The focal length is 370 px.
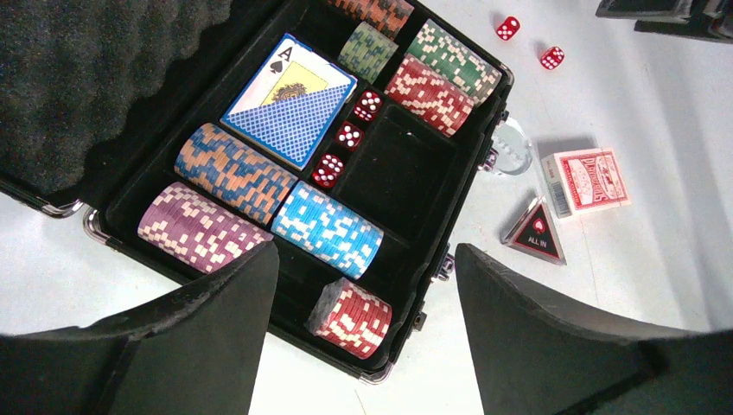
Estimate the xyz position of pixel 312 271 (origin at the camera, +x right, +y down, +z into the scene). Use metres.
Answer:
(-0.040, 0.044, 0.259)

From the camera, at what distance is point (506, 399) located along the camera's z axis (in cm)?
9.5

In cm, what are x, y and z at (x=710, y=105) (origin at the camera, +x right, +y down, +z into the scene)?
(49.1, -14.8, 53.0)

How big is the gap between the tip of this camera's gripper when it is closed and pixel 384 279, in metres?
0.128

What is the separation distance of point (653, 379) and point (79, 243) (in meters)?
0.285

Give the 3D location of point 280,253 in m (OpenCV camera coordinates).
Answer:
(-0.061, 0.031, 0.257)

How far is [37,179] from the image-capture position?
0.183 metres

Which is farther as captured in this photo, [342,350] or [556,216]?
[556,216]

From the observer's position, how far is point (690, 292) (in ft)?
1.381

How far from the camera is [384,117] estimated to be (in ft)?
1.016

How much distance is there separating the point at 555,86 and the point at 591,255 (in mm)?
194

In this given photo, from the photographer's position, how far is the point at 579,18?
0.469 meters

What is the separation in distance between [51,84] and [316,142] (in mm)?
149

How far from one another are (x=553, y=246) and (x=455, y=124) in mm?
157

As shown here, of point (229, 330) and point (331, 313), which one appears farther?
point (331, 313)

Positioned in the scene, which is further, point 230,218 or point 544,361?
point 230,218

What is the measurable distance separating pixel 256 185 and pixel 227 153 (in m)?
0.026

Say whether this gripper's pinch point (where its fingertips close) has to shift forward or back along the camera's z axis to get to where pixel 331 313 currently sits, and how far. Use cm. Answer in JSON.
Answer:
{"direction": "forward", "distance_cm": 7.6}

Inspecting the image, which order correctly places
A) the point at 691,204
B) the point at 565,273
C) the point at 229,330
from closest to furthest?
the point at 229,330
the point at 565,273
the point at 691,204

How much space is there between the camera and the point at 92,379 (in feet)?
0.173

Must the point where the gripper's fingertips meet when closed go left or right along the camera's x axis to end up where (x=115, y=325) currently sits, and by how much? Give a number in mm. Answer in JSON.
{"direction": "left", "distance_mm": 46}

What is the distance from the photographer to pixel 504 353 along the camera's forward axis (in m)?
0.096

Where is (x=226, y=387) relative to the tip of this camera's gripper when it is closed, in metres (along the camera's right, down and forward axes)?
(-0.035, 0.030, -0.051)

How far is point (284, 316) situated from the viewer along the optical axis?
0.241 metres

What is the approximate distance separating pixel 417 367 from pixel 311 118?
207 mm

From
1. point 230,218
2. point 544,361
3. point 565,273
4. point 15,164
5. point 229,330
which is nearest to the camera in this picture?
point 544,361

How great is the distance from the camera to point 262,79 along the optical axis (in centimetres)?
26.8
